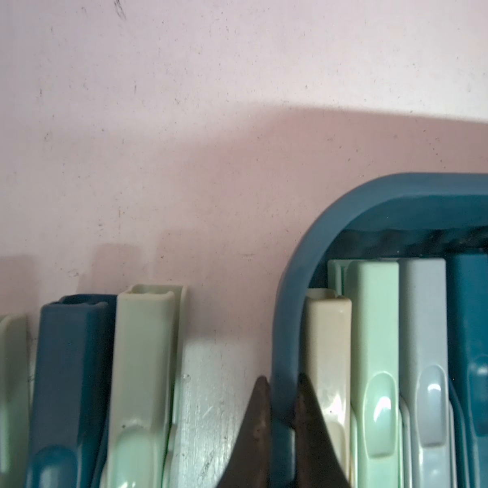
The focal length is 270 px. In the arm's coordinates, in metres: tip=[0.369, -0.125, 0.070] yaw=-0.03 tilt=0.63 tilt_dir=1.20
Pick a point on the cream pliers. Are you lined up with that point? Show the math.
Cream pliers: pixel (328, 359)
Spot straight below the gripper: (273, 394)
Offset right in the image ≈ 0.027 m
Offset up in the image ≈ 0.006 m
Image right, in the arm's axes = (cos(yaw), sin(yaw)) = (cos(-0.03), sin(-0.03)) = (1.000, -0.030)
Image up, in the arm's axes = (-sin(yaw), cos(yaw)) = (0.030, 1.000)
Move = offset right × image right + offset up × image up = 0.027 × (1.000, -0.030) + 0.006 × (0.030, 1.000) = (0.027, 0.005) m
Goal = tip + move = (0.369, -0.125) + (0.027, 0.005) = (0.396, -0.120) m
Length of the move = √(0.027² + 0.005²) = 0.027 m
Lined up (within 0.02 m)? 0.027 ≥ 0.02, so no
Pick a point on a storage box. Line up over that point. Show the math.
Storage box: pixel (316, 243)
Spot straight below the gripper: (273, 394)
Offset right in the image ≈ 0.012 m
Offset up in the image ≈ 0.048 m
Image right, in the arm's axes = (cos(yaw), sin(yaw)) = (cos(-0.03), sin(-0.03)) = (1.000, -0.030)
Image up, in the arm's axes = (-sin(yaw), cos(yaw)) = (0.030, 1.000)
Move = offset right × image right + offset up × image up = 0.012 × (1.000, -0.030) + 0.048 × (0.030, 1.000) = (0.013, 0.048) m
Goal = tip + move = (0.369, -0.125) + (0.013, 0.048) = (0.382, -0.077) m
Length of the move = √(0.013² + 0.048²) = 0.050 m
Lined up already (within 0.02 m)? 0.050 ≥ 0.02, so no
